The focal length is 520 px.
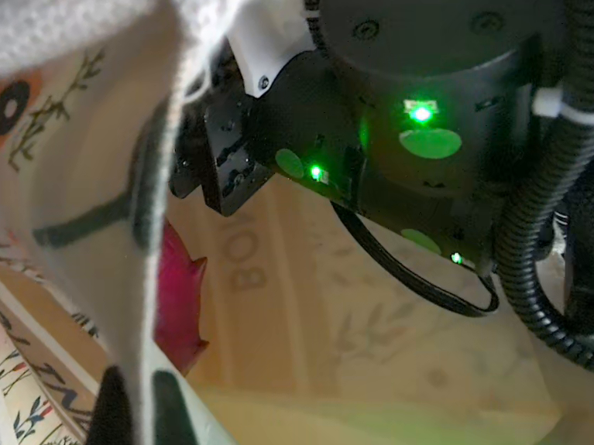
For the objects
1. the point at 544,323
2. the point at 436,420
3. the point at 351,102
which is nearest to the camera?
the point at 351,102

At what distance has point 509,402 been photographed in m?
0.229

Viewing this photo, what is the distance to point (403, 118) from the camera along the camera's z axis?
0.468ft

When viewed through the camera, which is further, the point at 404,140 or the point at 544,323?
the point at 544,323

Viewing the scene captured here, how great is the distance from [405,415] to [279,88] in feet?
0.434

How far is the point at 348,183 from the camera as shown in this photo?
207 mm

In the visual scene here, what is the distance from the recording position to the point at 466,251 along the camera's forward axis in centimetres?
18.0

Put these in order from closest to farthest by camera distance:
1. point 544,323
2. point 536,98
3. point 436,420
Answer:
point 536,98
point 544,323
point 436,420

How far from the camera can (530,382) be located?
22.7 cm

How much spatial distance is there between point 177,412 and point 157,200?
0.099 feet

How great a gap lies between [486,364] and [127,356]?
0.184m

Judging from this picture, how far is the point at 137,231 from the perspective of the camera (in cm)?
7.4

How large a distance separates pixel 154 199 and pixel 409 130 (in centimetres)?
9.0

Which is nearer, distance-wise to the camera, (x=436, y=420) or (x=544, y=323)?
(x=544, y=323)

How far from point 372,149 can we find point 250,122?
74 millimetres

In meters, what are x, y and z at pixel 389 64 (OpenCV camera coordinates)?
(0.021, -0.037, 0.133)

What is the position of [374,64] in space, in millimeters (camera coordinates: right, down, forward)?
(18, -37, 134)

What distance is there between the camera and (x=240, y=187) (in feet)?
0.793

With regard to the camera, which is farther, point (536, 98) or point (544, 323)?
point (544, 323)

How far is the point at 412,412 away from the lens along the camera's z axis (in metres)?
0.238

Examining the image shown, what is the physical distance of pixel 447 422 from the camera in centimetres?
23.1

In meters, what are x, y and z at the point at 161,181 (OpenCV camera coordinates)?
(-0.019, -0.005, 0.070)

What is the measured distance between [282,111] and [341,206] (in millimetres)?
44
